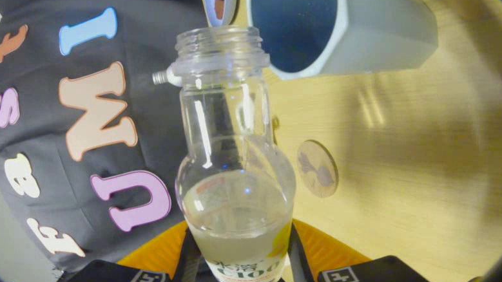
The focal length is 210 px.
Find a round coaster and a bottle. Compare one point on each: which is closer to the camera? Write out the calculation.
Round coaster: at (316, 166), depth ≈ 30.7 cm
Bottle: at (236, 176), depth ≈ 9.1 cm
Compare the depths: 9.1 < 30.7
Answer: bottle
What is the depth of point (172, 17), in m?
0.640
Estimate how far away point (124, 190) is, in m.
0.696
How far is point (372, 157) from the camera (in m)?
0.210
